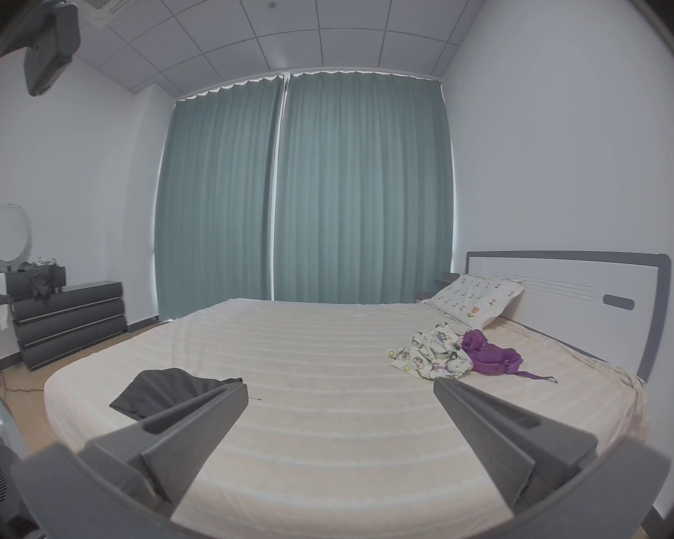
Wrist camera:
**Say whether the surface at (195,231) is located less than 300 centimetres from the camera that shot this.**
Yes

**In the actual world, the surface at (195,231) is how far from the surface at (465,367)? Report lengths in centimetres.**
250.5 centimetres

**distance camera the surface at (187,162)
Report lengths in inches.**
74.3 inches

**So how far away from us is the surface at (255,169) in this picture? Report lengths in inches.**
74.5 inches

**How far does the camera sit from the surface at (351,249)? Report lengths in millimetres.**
1920 millimetres

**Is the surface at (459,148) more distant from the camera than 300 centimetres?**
No

